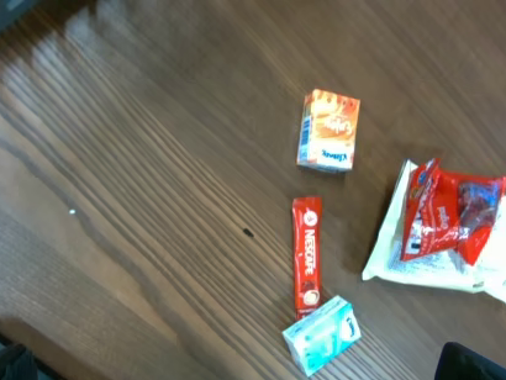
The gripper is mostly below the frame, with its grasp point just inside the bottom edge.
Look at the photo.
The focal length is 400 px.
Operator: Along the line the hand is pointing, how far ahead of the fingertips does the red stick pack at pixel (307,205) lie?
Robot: around 31 cm
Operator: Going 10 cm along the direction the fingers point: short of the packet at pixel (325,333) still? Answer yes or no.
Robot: yes
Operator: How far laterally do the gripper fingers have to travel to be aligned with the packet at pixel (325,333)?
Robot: 9 cm right
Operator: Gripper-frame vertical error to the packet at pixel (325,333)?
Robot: 20 cm down
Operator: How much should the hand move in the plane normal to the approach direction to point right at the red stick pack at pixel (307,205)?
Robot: 7 cm right and 9 cm down
